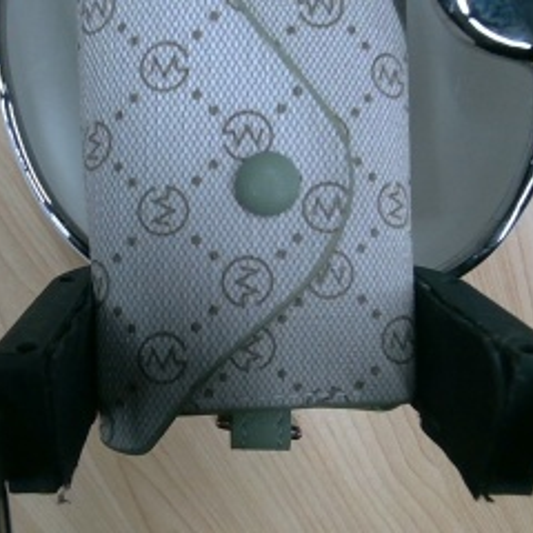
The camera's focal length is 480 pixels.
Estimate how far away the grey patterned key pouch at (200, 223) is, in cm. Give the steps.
True size ≈ 5.4 cm
Edge pixels: (88, 227), (408, 216)
Apparent size = √((408 - 88)² + (227 - 216)²) = 320 px
Depth = focal length · true size / apparent size = 480 · 5.4 / 320 = 8.1 cm
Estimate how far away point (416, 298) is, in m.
0.086
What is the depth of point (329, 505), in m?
0.240
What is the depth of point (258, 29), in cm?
7.7
